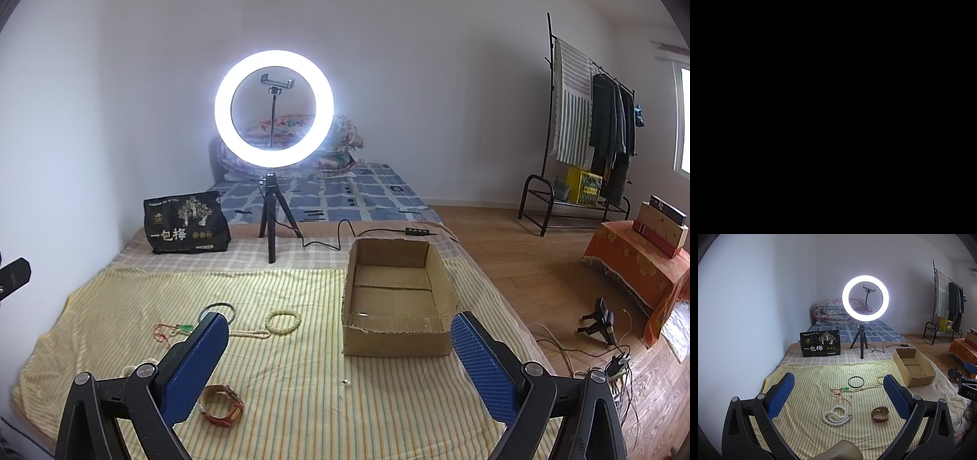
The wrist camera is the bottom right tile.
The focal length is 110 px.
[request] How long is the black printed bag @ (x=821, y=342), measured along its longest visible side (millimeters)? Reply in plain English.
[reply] Somewhere around 236 millimeters.
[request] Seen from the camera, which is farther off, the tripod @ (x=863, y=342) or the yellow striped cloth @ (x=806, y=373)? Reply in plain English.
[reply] The tripod is farther.
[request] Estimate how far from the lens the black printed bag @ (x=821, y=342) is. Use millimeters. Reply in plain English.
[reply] Estimated at 626 millimeters.
